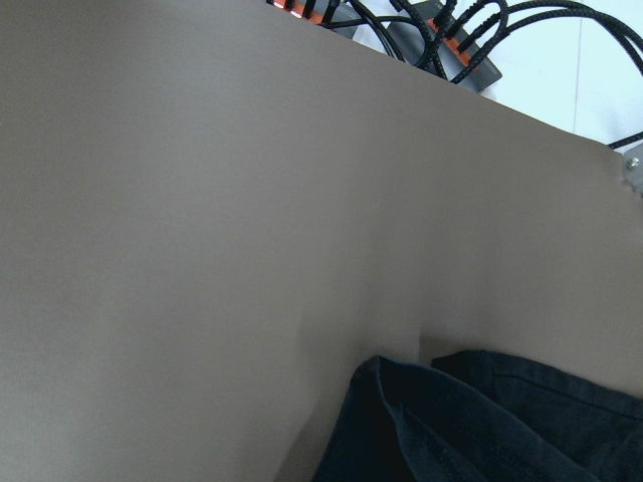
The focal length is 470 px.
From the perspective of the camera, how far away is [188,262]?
0.245 metres

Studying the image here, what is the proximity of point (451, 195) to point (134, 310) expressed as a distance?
201 millimetres

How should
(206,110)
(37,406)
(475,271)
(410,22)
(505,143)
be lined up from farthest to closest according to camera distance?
1. (410,22)
2. (505,143)
3. (475,271)
4. (206,110)
5. (37,406)

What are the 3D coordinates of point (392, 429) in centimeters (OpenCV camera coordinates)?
(3.8, 9.9, 25.0)

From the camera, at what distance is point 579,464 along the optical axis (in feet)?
0.911

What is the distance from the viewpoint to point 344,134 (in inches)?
11.51

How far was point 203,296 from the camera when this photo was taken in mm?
243

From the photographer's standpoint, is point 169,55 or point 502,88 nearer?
point 169,55

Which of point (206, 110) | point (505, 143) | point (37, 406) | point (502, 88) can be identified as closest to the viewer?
point (37, 406)

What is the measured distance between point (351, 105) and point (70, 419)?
0.231 m

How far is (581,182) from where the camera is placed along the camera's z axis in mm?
334

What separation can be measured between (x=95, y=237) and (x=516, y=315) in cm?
24.7

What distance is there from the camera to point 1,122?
237 millimetres

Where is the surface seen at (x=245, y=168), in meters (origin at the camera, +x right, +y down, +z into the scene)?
(-0.044, -0.043, 0.268)

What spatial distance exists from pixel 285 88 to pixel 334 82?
3.3 centimetres

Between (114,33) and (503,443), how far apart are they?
0.319 m

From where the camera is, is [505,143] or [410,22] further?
[410,22]

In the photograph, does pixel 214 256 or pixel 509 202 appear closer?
pixel 214 256

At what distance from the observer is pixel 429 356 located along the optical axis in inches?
10.58

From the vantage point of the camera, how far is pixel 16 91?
243 mm

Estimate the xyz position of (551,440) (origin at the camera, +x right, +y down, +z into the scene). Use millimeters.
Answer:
(136, 117, 278)

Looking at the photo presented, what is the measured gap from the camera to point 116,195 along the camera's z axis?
244 mm
